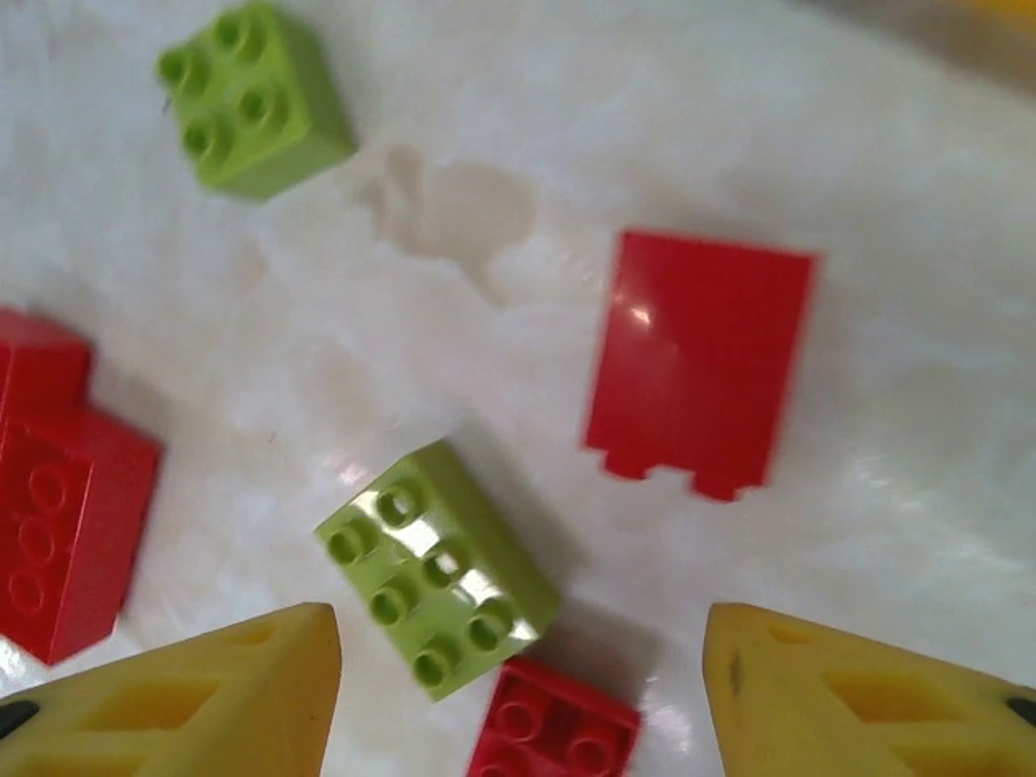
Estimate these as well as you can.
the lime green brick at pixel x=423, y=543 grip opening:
35 millimeters.
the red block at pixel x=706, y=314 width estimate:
30 millimeters.
